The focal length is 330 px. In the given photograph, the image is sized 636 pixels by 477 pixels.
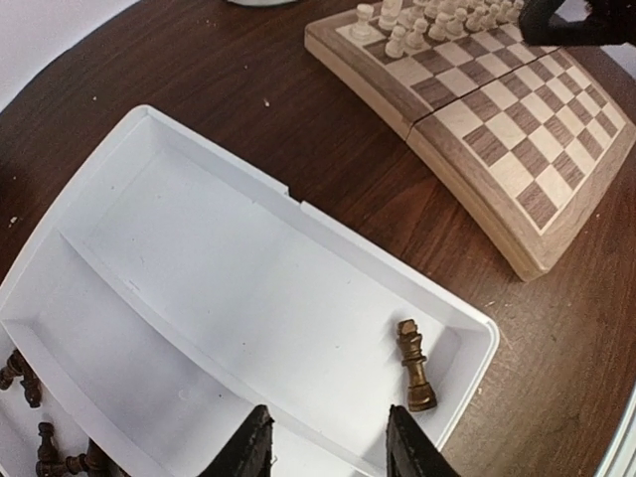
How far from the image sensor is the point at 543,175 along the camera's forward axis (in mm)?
223

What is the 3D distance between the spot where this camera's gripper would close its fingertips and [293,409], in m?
0.100

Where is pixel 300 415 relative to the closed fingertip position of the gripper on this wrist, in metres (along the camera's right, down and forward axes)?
(-0.017, 0.046, 0.087)

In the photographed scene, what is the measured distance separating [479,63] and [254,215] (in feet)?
0.808

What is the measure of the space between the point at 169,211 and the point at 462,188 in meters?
0.207

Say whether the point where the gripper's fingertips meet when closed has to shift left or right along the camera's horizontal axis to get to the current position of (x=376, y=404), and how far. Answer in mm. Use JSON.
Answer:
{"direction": "right", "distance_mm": 28}

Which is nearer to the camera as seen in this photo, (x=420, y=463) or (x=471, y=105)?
(x=420, y=463)

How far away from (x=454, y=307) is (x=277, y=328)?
4.05 inches

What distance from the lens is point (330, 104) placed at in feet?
0.842

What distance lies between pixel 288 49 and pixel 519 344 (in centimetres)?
31.8

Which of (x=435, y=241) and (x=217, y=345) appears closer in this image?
(x=217, y=345)

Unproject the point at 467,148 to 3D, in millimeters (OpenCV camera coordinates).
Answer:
(103, -73, 223)

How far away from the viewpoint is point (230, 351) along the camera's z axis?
189 mm

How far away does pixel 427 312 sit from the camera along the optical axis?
0.657 feet

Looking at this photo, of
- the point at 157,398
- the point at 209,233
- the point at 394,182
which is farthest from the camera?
the point at 394,182

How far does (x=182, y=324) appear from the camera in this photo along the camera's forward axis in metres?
0.192

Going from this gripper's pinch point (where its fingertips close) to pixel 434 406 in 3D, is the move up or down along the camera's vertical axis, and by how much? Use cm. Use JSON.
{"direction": "down", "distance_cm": 4.0}

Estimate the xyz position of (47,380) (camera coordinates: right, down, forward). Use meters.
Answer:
(-0.175, 0.082, 0.147)

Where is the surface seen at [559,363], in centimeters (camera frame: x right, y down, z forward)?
(17.7, 8.7, 20.2)

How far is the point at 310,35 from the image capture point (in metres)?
0.258

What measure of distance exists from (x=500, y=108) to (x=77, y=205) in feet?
1.084

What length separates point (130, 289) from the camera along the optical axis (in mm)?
195

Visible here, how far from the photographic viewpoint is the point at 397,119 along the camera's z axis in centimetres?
23.9

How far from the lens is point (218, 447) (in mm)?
170

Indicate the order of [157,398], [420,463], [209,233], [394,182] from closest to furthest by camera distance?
[420,463], [157,398], [209,233], [394,182]

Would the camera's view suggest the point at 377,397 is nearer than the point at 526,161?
Yes

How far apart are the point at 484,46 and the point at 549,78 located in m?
0.078
